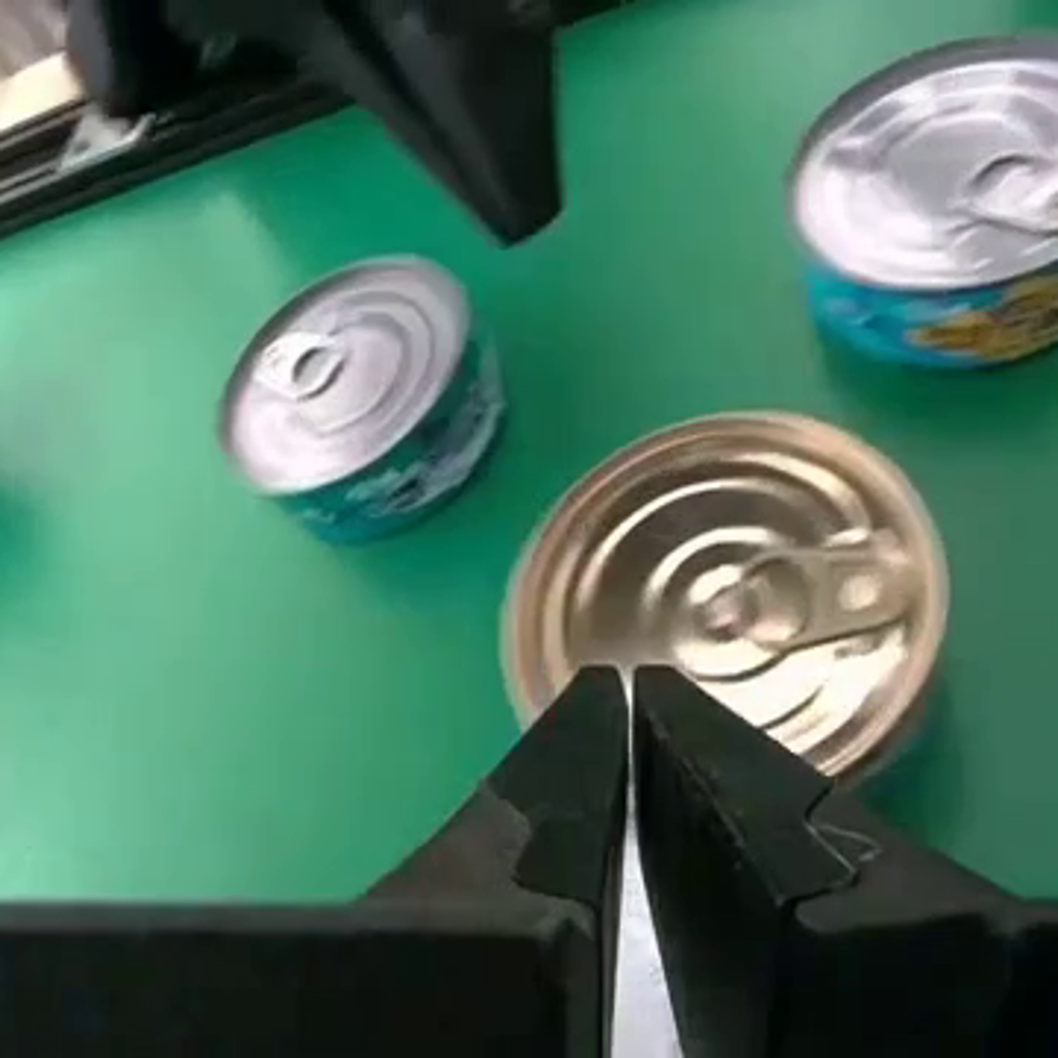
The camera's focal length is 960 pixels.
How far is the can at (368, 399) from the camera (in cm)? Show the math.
True size ~ 7.8 cm
Opposite edges: (272, 496), (465, 302)
Size in pixels = sqrt((465 - 272)**2 + (496 - 302)**2) = 274 px
Depth = focal length * true size / size in pixels = 960 * 7.8 / 274 = 27.3 cm
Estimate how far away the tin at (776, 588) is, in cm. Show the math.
True size ~ 8.4 cm
Opposite edges: (526, 548), (944, 616)
Size in pixels = sqrt((944 - 526)**2 + (616 - 548)**2) = 423 px
Depth = focal length * true size / size in pixels = 960 * 8.4 / 423 = 19.1 cm
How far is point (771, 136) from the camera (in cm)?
30.3
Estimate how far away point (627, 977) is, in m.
0.169
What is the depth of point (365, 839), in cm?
23.9
